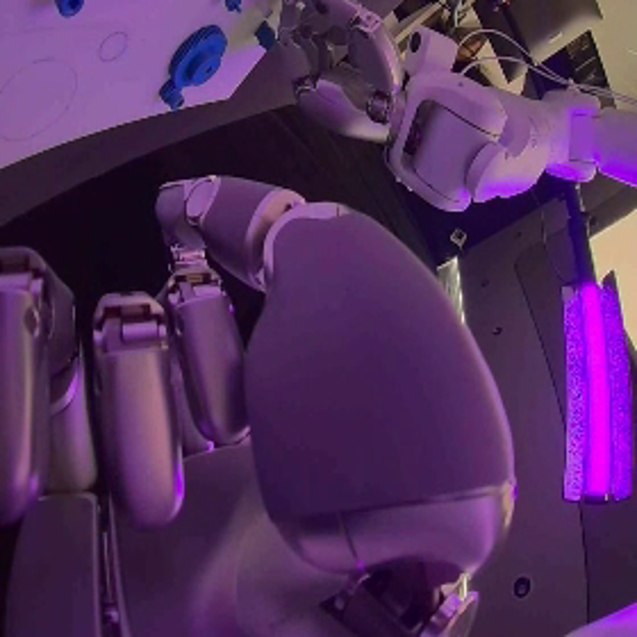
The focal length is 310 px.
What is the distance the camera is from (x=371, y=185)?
230.7 cm

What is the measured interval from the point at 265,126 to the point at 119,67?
1.217 m

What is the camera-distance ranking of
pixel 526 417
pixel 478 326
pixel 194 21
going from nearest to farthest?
pixel 194 21, pixel 526 417, pixel 478 326

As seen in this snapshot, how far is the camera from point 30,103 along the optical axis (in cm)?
11.6

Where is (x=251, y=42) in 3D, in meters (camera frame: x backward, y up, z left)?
(-0.285, 0.253, 0.069)

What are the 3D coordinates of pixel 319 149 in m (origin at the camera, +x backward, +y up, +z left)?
(-1.666, 0.781, -0.023)

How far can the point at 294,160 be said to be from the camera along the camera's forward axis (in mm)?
1450

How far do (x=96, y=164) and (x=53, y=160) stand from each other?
77 millimetres

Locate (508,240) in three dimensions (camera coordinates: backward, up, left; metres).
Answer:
(-2.446, 0.494, -1.702)

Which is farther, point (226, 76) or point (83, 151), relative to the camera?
point (226, 76)

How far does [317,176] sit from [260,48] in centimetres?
137.0

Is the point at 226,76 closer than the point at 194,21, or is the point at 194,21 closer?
the point at 194,21

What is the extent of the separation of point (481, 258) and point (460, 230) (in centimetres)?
28.1

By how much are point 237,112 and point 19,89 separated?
0.432 metres

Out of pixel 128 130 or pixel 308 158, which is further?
pixel 308 158

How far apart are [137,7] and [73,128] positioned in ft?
0.346

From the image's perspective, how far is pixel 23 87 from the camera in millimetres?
102

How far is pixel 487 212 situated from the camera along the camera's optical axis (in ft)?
8.417

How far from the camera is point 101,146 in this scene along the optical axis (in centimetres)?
24.2

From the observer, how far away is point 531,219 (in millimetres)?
2370

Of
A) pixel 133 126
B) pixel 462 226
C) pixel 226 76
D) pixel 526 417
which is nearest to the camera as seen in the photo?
pixel 133 126

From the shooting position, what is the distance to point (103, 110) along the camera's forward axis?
7.41 inches

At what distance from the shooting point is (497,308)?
209.8 cm
